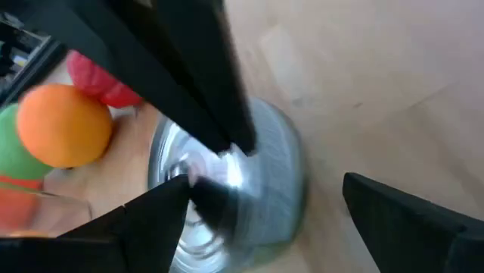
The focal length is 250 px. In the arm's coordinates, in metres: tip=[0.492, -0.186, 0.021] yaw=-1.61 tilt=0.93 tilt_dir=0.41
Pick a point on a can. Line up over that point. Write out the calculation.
Can: at (226, 198)
Going straight down, the gripper lands at: (266, 182)
Offset right in the image ≈ -0.017 m
Offset up in the image ≈ -0.007 m
Image right, in the arm's axes = (cos(yaw), sin(yaw)) = (cos(-1.61), sin(-1.61)) = (-0.039, -0.999)
Image up, in the arm's axes = (-sin(yaw), cos(yaw)) = (0.999, -0.039)
Move = offset right × image right + offset up × image up = -0.017 × (-0.039, -0.999) + (-0.007) × (0.999, -0.039) = (-0.006, 0.017) m
Goal = tip + move = (0.492, -0.186) + (-0.006, 0.017) = (0.486, -0.169) m
Distance to move = √((-0.006)² + 0.017²) = 0.018 m
Lined up before the move (within 0.02 m)? 0.018 < 0.02, so yes
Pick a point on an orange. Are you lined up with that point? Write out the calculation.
Orange: at (65, 124)
Going straight down, the gripper lands at: (266, 182)
Offset right in the image ≈ -0.170 m
Offset up in the image ≈ 0.068 m
Image right, in the arm's axes = (cos(yaw), sin(yaw)) = (cos(-1.61), sin(-1.61)) = (-0.039, -0.999)
Image up, in the arm's axes = (-sin(yaw), cos(yaw)) = (0.999, -0.039)
Move = offset right × image right + offset up × image up = -0.170 × (-0.039, -0.999) + 0.068 × (0.999, -0.039) = (0.075, 0.167) m
Goal = tip + move = (0.492, -0.186) + (0.075, 0.167) = (0.567, -0.019) m
Distance to move = √(0.075² + 0.167²) = 0.183 m
Lined up (within 0.02 m)? 0.183 ≥ 0.02, so no
